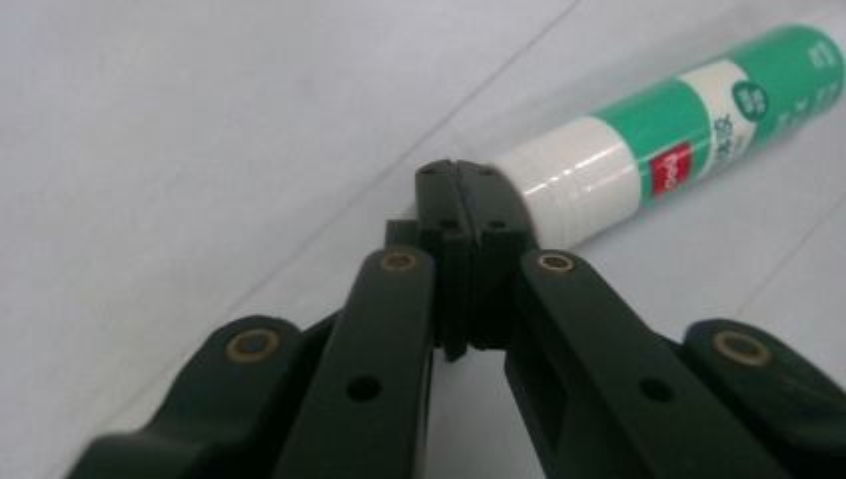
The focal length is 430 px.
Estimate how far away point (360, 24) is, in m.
0.108
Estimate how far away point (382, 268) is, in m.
0.077
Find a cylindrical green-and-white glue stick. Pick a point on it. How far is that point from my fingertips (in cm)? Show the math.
Where the fingertips would meet: pixel (442, 221), depth: about 10.8 cm
Cylindrical green-and-white glue stick: pixel (689, 140), depth: about 10.4 cm
Ahead = object depth - fingertip depth = 10.4 - 10.8 = -0.4 cm
Right of the fingertips: about 6.0 cm
Down from the fingertips: about -1.9 cm
Straight-line distance = sqrt(ahead^2 + right^2 + down^2) = sqrt((-0.4)^2 + 6.0^2 + (-1.9)^2) = 6.3 cm
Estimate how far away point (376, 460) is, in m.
0.045
